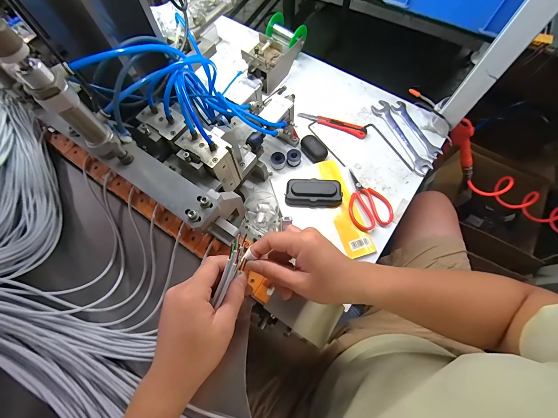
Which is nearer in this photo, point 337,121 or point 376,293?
point 376,293

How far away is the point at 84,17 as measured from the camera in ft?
1.15

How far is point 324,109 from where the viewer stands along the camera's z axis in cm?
60.2

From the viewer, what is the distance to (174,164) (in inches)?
14.66

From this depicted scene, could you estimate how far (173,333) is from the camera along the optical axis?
9.41 inches

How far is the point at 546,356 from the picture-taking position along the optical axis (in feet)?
0.78

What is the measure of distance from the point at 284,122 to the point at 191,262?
0.936ft

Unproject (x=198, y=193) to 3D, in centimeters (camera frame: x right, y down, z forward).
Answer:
(-9.3, -1.8, 30.4)

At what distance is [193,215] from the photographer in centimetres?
28.9

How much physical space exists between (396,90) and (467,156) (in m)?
0.62

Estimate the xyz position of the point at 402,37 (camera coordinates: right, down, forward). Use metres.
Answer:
(0.468, -0.649, 0.996)

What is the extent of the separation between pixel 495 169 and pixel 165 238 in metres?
1.08

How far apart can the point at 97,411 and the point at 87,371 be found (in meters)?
0.04

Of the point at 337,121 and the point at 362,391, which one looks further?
the point at 337,121

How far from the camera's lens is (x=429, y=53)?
921mm

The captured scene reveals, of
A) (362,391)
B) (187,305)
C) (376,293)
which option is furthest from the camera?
(362,391)

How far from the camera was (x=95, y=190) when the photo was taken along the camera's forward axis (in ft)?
1.33

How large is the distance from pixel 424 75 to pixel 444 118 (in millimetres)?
570

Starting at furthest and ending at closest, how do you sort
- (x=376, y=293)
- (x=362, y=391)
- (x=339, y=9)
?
(x=339, y=9) > (x=362, y=391) > (x=376, y=293)

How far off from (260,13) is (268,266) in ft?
5.90

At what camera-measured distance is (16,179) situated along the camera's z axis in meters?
0.41

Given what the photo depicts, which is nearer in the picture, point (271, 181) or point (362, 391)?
point (362, 391)

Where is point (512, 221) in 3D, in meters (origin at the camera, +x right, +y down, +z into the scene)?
(0.854, 0.047, 0.963)
